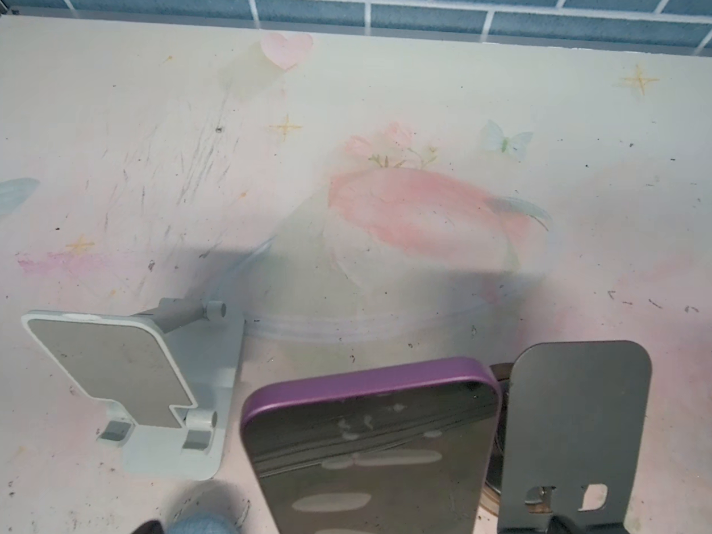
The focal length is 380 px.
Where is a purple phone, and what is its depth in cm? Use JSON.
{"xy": [368, 449], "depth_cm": 10.8}
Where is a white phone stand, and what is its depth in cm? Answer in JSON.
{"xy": [152, 361], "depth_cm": 18.7}
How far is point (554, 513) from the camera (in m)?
0.194
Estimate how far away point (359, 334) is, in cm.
28.3
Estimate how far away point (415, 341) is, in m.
0.280
